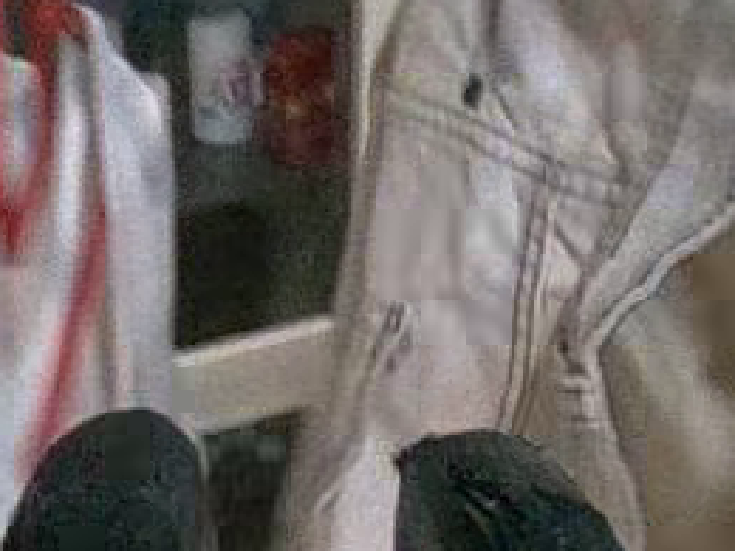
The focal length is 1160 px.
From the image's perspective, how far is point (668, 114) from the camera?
0.876 feet

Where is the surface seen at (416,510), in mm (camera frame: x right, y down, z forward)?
(4, 18, 88)

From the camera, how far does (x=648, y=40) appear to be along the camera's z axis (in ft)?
0.90

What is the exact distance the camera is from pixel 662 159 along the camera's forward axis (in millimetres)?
267

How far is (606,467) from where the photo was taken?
281 mm

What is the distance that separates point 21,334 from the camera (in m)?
0.27

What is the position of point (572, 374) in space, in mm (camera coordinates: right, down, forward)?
(48, 24, 284)

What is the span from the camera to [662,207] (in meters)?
0.26

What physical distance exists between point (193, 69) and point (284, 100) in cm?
6.2

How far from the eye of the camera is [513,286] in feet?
0.98

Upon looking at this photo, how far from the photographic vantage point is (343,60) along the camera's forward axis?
735mm

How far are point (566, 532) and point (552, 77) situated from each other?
0.23 meters

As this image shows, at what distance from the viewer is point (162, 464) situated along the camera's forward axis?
87mm

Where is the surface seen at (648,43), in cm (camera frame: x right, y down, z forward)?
(6.1, -5.1, 27.4)
